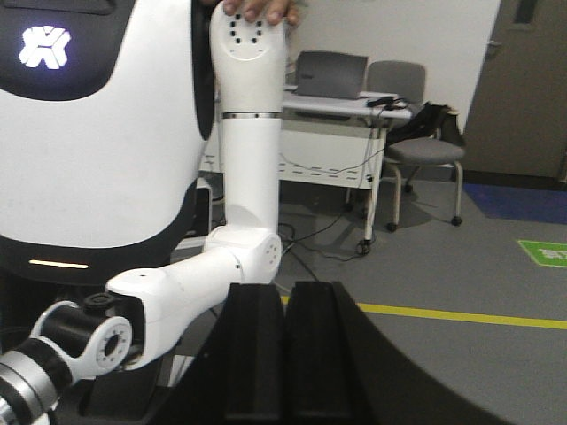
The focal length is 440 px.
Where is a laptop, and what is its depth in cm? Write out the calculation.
Position in the image: (325, 74)
Edges: (329, 96), (333, 51)
Apparent size = √((333 − 329)² + (96 − 51)²) = 45 px
Actual size ≈ 22.4 cm
Distance from the camera = focal length × actual size ÷ apparent size = 440 × 22.4 ÷ 45 = 219.0 cm
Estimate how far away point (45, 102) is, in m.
0.517
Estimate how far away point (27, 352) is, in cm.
37.0
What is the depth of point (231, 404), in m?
0.075
